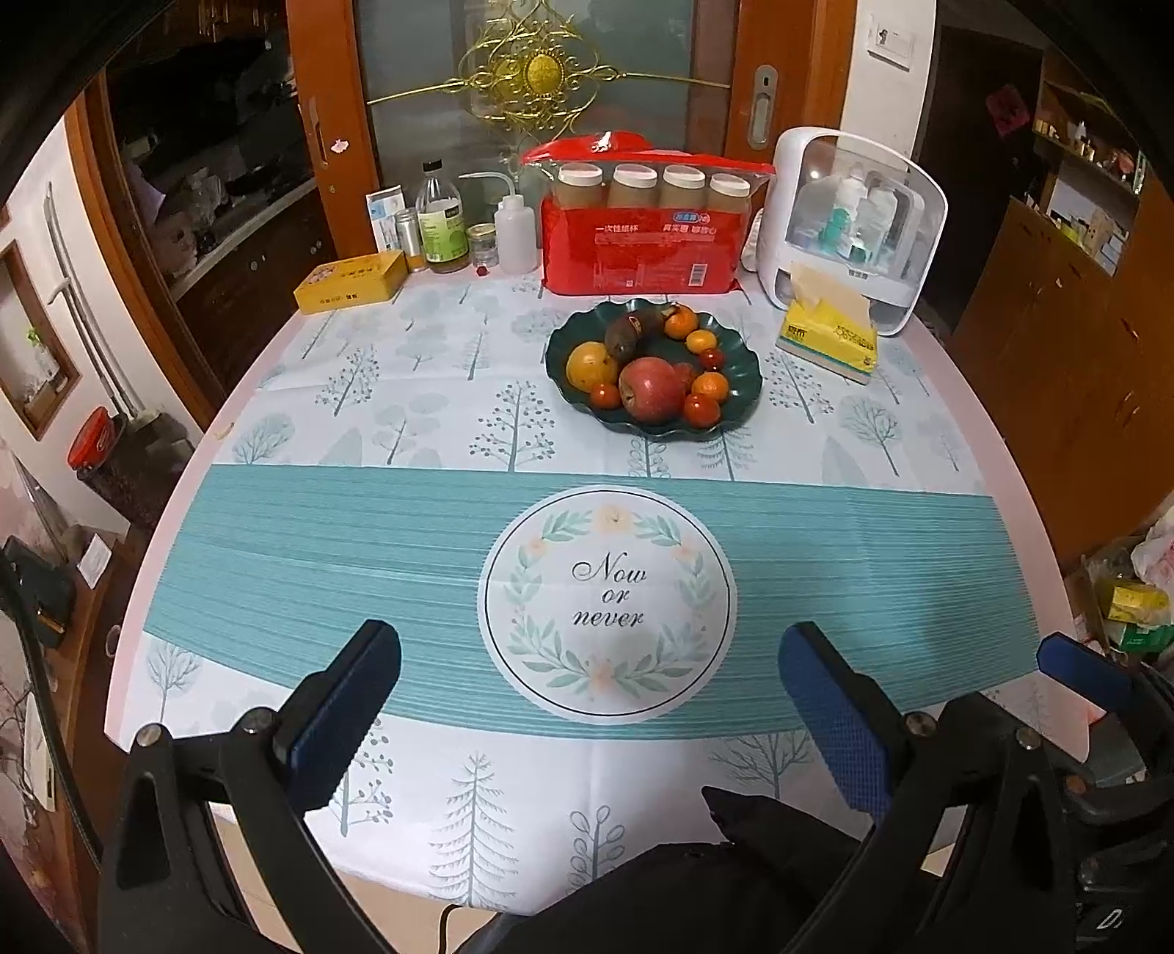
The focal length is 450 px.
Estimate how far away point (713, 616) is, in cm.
33.2
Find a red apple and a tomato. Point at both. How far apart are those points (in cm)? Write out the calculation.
Red apple: at (650, 382), depth ~ 39.8 cm
Tomato: at (703, 412), depth ~ 40.5 cm
Difference across the image ~ 5.6 cm
Depth difference = 40.5 - 39.8 = 0.7 cm
Total distance = sqrt(difference across the image**2 + depth difference**2) = sqrt(5.6**2 + 0.7**2) = 5.6 cm
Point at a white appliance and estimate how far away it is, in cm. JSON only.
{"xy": [813, 160], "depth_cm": 44.1}
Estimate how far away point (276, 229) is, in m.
1.218
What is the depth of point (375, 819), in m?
0.235
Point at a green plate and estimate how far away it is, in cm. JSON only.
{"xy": [585, 326], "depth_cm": 52.1}
